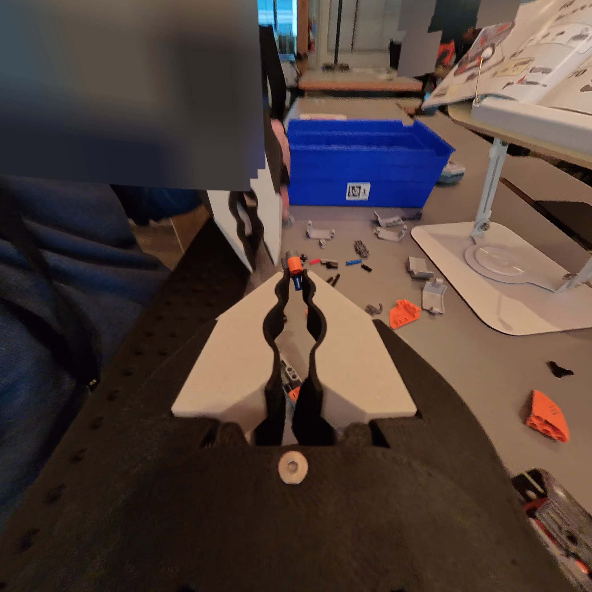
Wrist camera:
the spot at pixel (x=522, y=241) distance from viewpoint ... 39.0 cm
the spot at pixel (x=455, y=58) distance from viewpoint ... 414.0 cm
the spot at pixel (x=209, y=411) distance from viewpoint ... 6.4 cm
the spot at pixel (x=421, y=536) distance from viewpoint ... 4.1 cm
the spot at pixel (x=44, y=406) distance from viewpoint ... 19.1 cm
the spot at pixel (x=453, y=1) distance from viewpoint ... 420.6 cm
